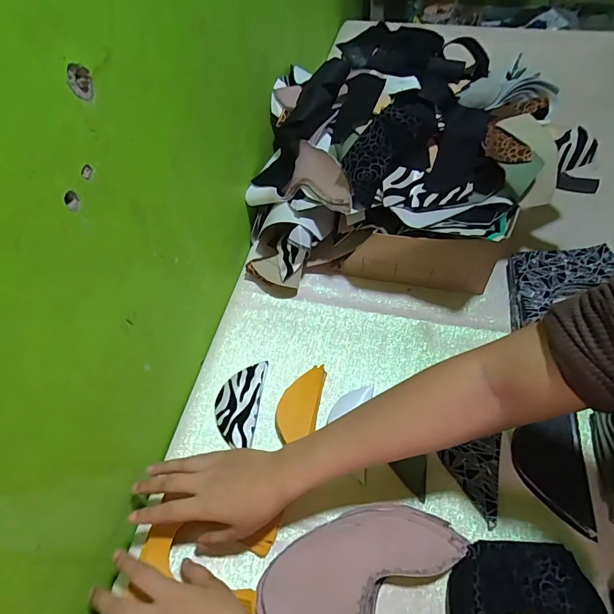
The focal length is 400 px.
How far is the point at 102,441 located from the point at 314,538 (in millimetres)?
220

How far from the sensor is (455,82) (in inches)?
20.23

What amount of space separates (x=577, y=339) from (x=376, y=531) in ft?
0.848

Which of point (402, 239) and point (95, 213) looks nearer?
point (95, 213)

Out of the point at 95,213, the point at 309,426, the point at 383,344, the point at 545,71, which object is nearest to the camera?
the point at 95,213

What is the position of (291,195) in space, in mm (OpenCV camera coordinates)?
(-21, -150, 539)

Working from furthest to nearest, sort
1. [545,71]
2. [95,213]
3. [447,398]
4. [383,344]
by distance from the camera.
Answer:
[545,71], [383,344], [447,398], [95,213]

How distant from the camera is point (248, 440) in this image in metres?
0.469

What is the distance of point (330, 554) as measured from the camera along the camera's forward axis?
1.258 feet

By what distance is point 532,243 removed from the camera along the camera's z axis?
1.913 feet

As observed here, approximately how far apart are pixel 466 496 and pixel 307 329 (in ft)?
0.875

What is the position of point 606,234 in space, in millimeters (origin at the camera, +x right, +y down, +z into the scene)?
(437, -106, 586)

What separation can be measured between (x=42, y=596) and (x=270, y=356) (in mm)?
311

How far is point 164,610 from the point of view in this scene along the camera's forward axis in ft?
1.096

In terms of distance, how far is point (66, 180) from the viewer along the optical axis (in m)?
0.273

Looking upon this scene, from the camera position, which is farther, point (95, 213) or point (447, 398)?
point (447, 398)

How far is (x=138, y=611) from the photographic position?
0.338m

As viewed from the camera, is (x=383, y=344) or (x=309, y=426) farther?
(x=383, y=344)

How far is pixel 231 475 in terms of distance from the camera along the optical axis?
1.256ft

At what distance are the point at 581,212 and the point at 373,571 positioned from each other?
56.6cm

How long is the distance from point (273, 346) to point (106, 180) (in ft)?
0.956

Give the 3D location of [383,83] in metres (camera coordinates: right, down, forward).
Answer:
(0.096, -0.278, 0.502)

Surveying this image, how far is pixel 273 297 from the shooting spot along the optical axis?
1.866 ft
